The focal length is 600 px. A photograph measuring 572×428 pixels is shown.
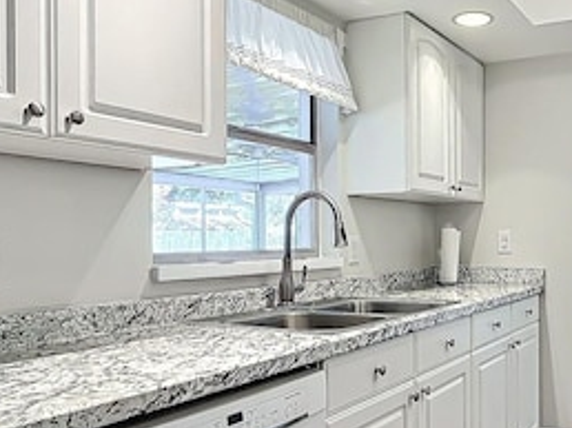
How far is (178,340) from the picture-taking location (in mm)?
1646

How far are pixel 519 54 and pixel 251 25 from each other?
63.5 inches

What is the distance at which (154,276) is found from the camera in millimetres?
1977

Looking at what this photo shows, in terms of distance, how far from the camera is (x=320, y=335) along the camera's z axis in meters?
1.58

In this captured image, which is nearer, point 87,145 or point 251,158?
point 87,145

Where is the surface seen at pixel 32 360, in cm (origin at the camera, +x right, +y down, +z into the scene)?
(-49, 31, 143)

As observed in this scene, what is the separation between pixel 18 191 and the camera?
1.70m

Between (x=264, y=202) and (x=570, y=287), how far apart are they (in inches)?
66.6

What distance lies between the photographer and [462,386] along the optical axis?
215cm

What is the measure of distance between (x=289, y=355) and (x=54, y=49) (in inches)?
31.6

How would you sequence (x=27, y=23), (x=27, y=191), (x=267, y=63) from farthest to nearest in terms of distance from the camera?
1. (x=267, y=63)
2. (x=27, y=191)
3. (x=27, y=23)

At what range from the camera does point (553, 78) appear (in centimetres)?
311

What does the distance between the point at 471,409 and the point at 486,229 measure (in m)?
1.33

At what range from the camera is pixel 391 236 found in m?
3.08

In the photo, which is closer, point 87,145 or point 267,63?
point 87,145

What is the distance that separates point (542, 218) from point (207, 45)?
2.12m

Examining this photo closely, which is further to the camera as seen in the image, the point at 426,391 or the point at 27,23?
the point at 426,391

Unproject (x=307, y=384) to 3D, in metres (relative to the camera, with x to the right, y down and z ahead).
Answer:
(0.06, 0.39, 1.41)

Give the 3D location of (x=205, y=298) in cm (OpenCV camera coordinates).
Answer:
(-23, 27, 207)

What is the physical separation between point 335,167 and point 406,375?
1.19 m

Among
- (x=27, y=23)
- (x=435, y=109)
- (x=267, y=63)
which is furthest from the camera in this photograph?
(x=435, y=109)

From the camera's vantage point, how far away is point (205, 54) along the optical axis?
5.75 ft

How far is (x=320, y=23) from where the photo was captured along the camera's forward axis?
2670 mm
